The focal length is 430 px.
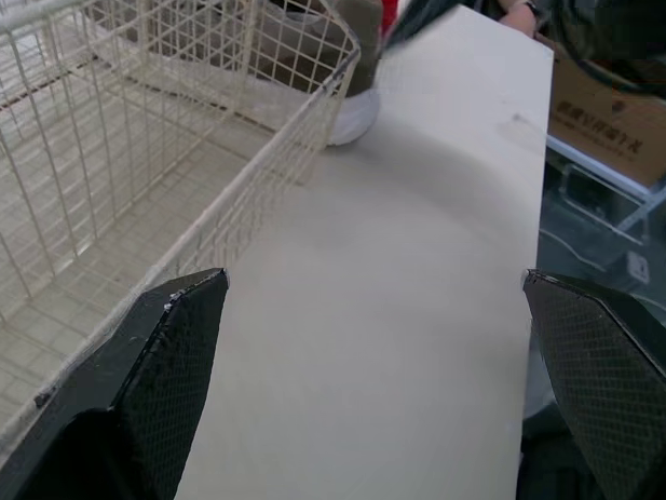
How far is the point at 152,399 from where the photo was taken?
0.206 feet

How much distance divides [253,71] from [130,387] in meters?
0.29

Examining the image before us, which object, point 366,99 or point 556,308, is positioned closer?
point 556,308

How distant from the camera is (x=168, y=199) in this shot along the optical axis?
27.7 cm

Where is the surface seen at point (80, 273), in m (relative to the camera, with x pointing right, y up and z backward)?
(-0.139, -0.013, -0.233)

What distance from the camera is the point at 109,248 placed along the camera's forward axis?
0.805 ft

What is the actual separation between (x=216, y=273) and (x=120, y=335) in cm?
2.8

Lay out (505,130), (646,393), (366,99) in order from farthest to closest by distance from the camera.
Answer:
(505,130), (366,99), (646,393)

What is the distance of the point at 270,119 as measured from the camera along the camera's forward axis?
0.33 meters

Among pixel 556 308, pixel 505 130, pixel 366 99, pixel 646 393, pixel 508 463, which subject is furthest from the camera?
pixel 505 130

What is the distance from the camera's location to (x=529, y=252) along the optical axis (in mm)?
345

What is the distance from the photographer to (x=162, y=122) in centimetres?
31.2

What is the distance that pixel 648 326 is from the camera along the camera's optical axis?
6.7cm

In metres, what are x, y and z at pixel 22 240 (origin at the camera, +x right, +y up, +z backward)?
(-0.172, 0.005, -0.234)

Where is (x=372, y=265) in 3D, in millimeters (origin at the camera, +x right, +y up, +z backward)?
(27, -10, -289)

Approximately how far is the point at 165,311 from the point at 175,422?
0.02 m

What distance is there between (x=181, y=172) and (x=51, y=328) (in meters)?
0.13

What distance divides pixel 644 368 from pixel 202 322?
0.07 metres

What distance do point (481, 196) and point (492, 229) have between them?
3.8 cm

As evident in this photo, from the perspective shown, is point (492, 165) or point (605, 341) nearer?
point (605, 341)

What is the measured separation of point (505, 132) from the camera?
44.9cm

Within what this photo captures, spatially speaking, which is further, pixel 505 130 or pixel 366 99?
pixel 505 130

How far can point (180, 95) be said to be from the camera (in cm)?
31.6
